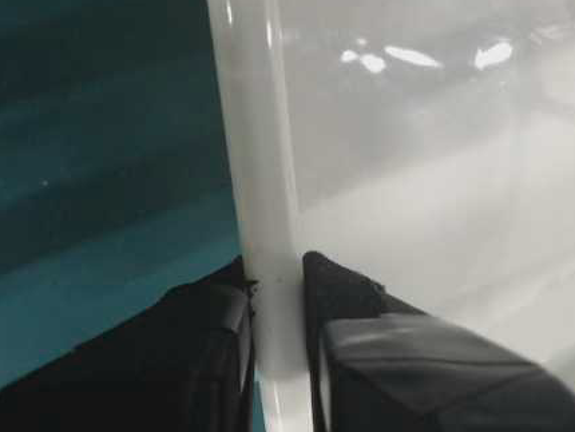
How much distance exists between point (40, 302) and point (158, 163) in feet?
0.109

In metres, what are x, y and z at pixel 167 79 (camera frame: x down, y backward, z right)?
(-0.023, -0.146, -0.020)

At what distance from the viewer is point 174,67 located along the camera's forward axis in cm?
14.5

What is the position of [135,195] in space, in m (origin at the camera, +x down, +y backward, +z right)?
(-0.004, -0.153, -0.027)

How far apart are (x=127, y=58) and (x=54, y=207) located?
0.029m

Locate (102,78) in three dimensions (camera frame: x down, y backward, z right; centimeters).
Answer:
(-2.3, -14.1, -3.1)

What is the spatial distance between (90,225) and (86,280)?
0.011 meters

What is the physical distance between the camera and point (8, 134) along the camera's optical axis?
138 millimetres

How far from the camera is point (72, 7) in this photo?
0.134 meters

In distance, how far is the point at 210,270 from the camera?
6.58 inches

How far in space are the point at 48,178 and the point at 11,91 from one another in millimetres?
16

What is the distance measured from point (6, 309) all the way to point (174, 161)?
1.57 inches

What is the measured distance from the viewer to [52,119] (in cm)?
14.0

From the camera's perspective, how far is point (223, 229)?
164mm

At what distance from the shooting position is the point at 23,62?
13.4cm

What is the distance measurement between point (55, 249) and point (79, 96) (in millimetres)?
28

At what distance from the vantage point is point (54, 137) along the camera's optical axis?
141 mm

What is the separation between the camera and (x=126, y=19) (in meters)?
0.138
